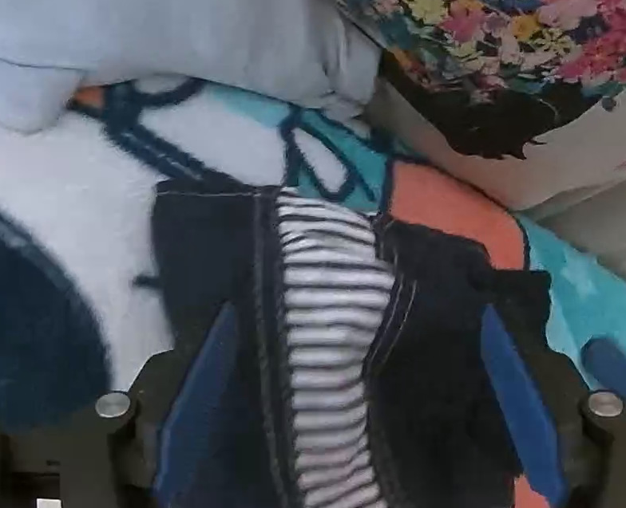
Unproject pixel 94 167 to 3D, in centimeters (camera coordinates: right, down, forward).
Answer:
(-8.9, -3.2, 18.2)

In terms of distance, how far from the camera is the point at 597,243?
43.1 cm

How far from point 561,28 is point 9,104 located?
21.7 centimetres

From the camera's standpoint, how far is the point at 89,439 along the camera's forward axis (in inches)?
2.89

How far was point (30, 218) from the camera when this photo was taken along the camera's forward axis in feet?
0.53

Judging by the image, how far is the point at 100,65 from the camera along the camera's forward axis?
0.569ft

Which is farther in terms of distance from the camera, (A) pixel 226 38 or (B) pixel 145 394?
(A) pixel 226 38

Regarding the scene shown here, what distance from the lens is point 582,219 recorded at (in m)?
0.41

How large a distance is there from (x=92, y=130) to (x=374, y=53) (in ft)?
0.46

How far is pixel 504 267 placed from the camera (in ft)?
1.03

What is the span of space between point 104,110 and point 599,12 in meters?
0.20

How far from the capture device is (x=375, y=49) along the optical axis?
0.23 m

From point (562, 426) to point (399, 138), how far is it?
240 millimetres

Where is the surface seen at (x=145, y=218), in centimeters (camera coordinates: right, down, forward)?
(-6.7, -1.2, 18.8)

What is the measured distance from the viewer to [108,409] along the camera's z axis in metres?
0.08

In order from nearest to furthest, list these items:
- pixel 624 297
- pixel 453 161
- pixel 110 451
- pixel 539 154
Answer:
pixel 110 451 < pixel 539 154 < pixel 453 161 < pixel 624 297

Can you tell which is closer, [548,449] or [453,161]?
[548,449]

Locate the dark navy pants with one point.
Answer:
(428, 360)
